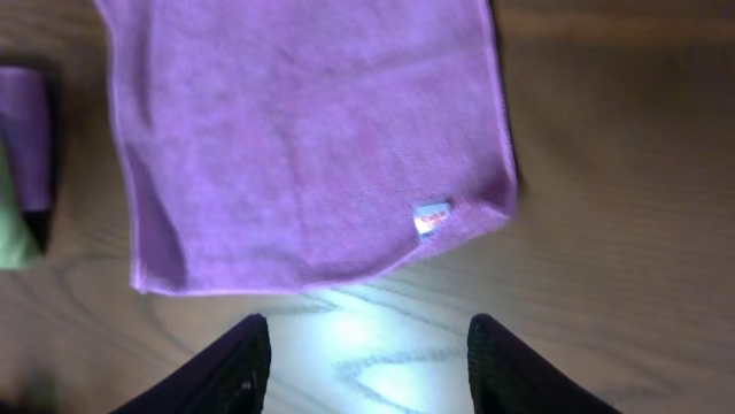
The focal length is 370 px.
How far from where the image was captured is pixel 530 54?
0.212m

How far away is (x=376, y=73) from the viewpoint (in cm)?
24.3

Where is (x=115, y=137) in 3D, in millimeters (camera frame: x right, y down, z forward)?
(-217, -59, 322)

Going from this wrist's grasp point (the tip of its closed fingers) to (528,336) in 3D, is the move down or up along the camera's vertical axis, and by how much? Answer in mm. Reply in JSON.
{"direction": "down", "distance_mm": 43}

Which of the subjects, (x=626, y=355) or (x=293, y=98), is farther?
(x=293, y=98)

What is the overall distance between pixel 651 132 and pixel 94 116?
41.7cm

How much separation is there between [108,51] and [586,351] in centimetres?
42.5

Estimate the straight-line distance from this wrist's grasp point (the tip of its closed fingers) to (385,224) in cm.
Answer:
15.2

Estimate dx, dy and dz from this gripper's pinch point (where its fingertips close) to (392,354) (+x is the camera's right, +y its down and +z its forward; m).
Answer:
(0.019, 0.065, 0.154)

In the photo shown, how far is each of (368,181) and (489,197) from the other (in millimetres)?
78

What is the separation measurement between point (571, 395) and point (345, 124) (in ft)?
0.711

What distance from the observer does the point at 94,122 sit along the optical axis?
0.330 meters

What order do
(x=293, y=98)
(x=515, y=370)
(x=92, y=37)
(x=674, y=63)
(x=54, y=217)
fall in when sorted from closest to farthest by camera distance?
(x=515, y=370)
(x=674, y=63)
(x=293, y=98)
(x=92, y=37)
(x=54, y=217)

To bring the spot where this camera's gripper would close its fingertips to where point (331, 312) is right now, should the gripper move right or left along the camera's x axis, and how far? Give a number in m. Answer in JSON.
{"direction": "left", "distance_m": 0.023}

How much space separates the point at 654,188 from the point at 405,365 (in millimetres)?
178

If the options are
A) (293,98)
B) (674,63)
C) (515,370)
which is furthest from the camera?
(293,98)

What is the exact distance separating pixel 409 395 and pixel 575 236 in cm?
14.5

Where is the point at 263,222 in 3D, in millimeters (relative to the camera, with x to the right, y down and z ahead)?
(-74, 13, 276)

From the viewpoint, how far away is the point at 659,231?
19.6 cm

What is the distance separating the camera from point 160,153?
30.6cm

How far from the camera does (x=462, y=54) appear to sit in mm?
225

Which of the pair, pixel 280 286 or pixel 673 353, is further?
pixel 280 286

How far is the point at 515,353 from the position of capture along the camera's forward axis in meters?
0.070

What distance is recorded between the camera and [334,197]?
25.6 cm

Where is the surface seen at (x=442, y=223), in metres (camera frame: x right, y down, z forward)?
(0.048, 0.011, 0.227)

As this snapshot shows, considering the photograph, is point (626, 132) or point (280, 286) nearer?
point (626, 132)

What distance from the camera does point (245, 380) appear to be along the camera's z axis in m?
0.081
